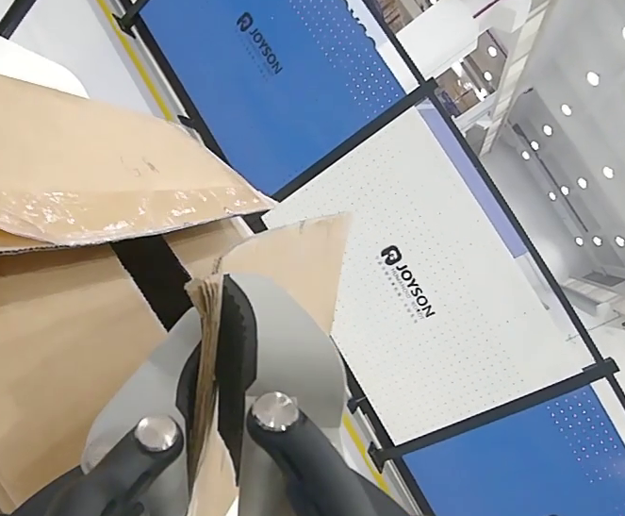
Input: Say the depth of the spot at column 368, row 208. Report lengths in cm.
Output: About 245.2 cm from the camera.
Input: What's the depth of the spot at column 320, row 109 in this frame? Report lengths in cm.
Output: 250.4 cm.
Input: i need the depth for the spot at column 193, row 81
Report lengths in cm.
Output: Around 267.7 cm.
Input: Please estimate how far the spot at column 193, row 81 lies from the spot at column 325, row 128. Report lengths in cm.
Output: The distance is about 86.7 cm.
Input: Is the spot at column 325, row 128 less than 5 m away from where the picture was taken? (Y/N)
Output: Y.
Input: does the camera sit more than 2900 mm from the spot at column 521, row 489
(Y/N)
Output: N.
